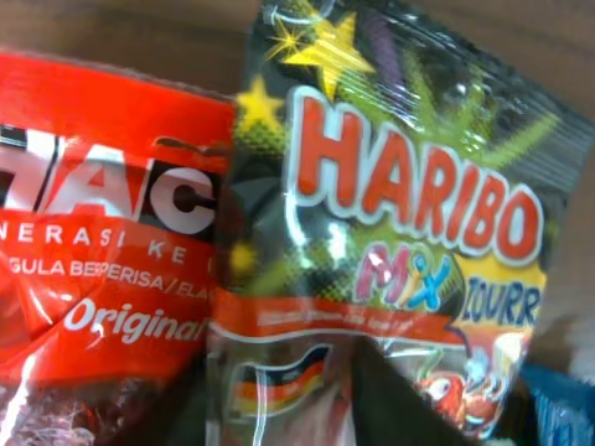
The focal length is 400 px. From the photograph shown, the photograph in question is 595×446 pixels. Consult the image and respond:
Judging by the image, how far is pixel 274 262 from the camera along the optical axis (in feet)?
0.233

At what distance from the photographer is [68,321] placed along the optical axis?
7.7cm

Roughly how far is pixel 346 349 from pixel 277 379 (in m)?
0.015

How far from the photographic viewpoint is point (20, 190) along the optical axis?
7.2 centimetres

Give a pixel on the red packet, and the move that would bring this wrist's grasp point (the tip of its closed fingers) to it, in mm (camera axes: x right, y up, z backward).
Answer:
(50, 248), offset (-43, 30, 20)

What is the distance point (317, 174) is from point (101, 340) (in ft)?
0.178

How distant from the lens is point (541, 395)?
132 millimetres

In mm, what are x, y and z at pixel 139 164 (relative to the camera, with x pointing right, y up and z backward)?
(-31, 12, -77)

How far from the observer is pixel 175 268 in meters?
0.081

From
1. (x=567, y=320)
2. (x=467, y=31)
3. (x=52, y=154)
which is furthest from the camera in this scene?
(x=567, y=320)

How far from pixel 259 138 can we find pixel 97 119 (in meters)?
0.033

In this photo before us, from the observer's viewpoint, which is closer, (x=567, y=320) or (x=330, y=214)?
(x=330, y=214)

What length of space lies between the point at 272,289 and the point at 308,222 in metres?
0.014

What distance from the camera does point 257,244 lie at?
0.229ft

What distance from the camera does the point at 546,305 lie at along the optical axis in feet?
0.468

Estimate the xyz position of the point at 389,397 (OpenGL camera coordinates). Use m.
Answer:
(0.015, -0.028, -0.066)

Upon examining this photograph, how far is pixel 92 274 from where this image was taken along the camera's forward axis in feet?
0.252

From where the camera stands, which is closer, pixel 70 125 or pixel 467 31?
pixel 70 125
